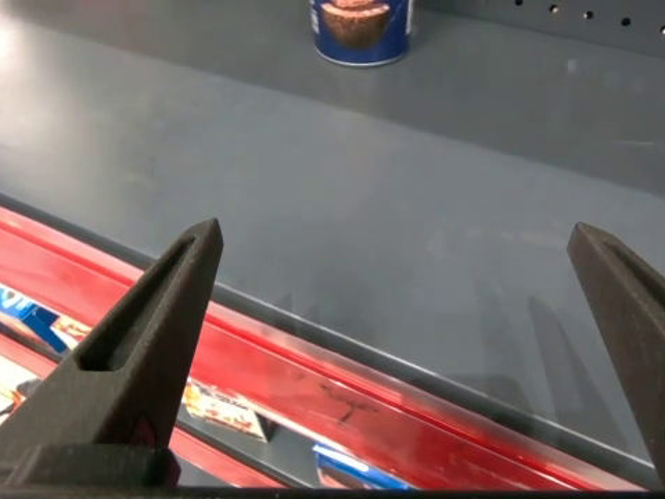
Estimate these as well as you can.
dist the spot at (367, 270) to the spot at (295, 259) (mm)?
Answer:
32 mm
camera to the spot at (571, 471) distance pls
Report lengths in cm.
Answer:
14.3 cm
